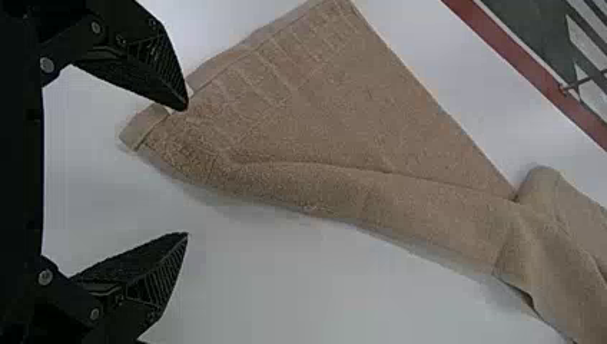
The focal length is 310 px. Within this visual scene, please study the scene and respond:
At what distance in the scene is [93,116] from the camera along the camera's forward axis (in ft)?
0.73

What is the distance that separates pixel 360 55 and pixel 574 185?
48.3cm

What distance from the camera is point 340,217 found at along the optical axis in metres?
0.29

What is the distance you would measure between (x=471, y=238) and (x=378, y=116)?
179mm

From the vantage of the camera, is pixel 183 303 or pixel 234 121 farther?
pixel 234 121

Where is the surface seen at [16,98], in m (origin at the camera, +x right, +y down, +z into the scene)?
(-0.088, -0.022, 0.094)

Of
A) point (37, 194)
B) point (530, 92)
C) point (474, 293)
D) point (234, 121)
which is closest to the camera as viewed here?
point (37, 194)

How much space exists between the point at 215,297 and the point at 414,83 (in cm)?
35.3

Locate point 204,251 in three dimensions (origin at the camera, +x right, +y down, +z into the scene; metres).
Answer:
(-0.074, 0.060, 0.229)

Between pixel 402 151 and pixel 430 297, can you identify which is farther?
pixel 402 151

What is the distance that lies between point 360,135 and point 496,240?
0.21 m

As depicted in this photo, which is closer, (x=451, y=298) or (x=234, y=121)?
(x=234, y=121)

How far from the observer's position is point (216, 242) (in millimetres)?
235

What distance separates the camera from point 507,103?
0.53 meters

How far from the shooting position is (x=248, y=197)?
0.26 metres

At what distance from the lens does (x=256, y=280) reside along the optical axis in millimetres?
241

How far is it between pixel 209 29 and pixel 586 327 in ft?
1.93

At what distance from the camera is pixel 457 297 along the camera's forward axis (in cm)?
33.3

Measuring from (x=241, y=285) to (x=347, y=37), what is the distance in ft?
1.01

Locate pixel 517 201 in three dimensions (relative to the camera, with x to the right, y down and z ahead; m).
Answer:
(0.305, 0.044, 0.438)

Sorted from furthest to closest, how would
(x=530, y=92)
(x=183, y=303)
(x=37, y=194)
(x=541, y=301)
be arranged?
(x=530, y=92)
(x=541, y=301)
(x=183, y=303)
(x=37, y=194)

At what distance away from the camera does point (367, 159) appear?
0.33 metres

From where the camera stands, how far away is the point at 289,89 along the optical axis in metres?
0.32
